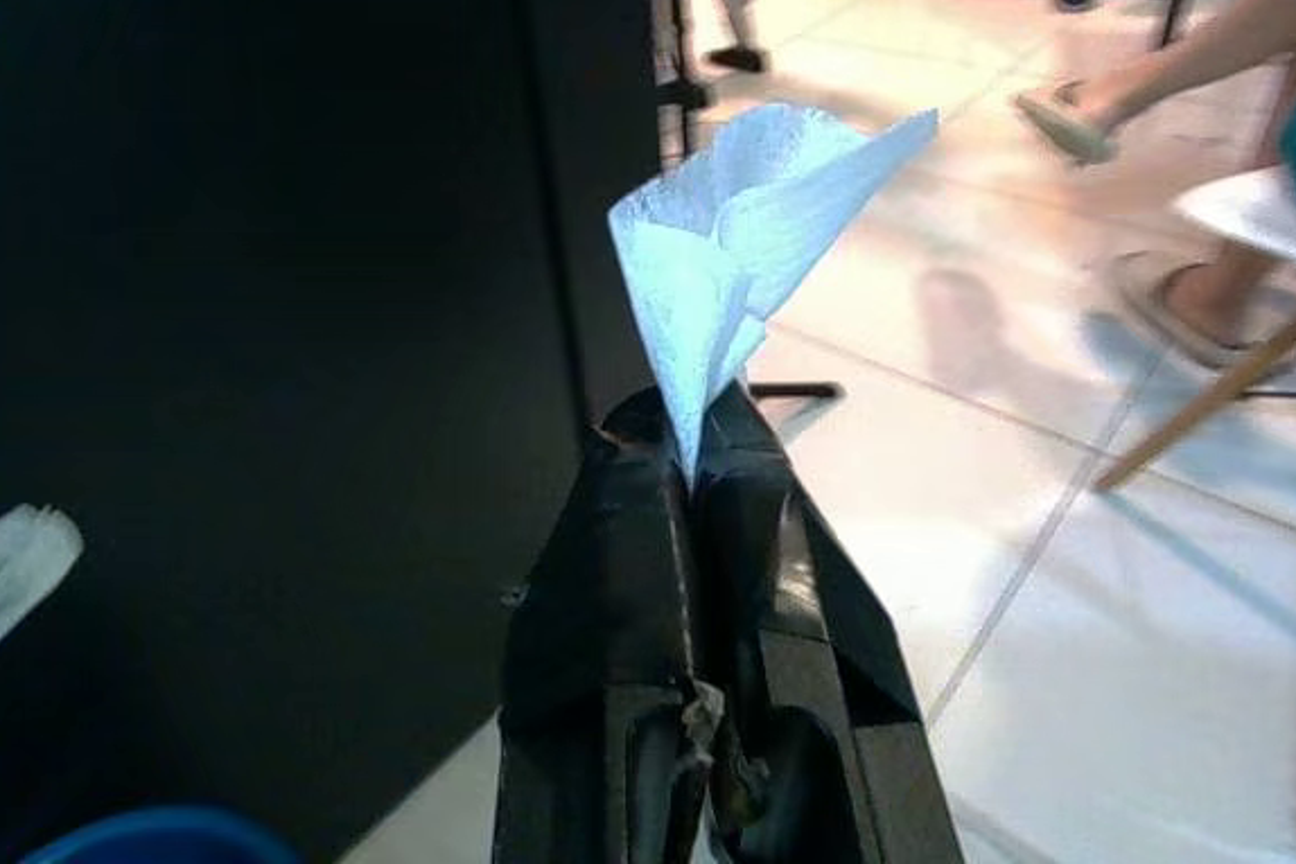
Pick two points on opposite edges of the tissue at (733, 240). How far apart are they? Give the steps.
True span ≈ 2.1 cm
Endpoints: (649, 181), (797, 285)
Span in pixels = √((797 - 649)² + (285 - 181)²) = 181 px
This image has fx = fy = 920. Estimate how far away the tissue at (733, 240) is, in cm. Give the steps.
Depth = focal length · true span / span in pixels = 920 · 2.1 / 181 = 10.7 cm
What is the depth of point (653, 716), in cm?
6.1
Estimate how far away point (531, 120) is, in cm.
66.0
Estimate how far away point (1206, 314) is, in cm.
115.8
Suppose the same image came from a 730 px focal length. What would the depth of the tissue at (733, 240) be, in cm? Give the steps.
Depth = focal length · true span / span in pixels = 730 · 2.1 / 181 = 8.5 cm
